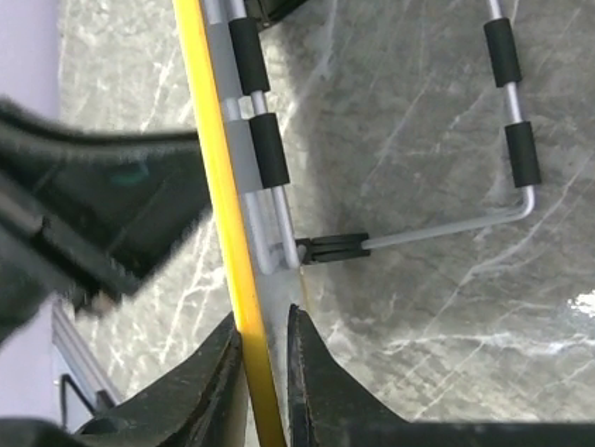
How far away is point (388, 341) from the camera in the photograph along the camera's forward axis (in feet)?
1.007

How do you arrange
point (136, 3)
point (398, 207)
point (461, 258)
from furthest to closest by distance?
1. point (136, 3)
2. point (398, 207)
3. point (461, 258)

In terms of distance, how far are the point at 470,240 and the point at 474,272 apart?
0.60 inches

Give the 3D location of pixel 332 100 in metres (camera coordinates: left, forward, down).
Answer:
(-0.019, 0.319, -0.069)

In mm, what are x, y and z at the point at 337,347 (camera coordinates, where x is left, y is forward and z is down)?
(-25, 340, 77)

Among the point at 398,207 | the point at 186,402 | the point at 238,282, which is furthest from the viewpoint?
the point at 398,207

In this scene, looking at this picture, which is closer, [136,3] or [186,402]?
[186,402]

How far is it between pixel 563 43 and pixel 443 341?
146mm

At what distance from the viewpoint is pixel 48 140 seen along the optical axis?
9.21 inches

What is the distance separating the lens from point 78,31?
60.9 centimetres

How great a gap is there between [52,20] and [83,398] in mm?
488

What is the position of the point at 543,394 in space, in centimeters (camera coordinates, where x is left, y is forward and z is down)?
(-10.8, 23.9, 7.5)

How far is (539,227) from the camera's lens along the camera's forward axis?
23.3 cm

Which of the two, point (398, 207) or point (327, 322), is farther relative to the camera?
point (327, 322)

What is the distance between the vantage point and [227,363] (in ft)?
0.336

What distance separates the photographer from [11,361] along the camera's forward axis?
0.830m

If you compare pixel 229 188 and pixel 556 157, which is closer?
pixel 229 188

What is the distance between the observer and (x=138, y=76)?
0.507m

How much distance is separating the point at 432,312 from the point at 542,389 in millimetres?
63

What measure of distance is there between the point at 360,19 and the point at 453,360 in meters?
0.182

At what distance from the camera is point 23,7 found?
0.652m

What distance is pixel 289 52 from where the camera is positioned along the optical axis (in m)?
0.342
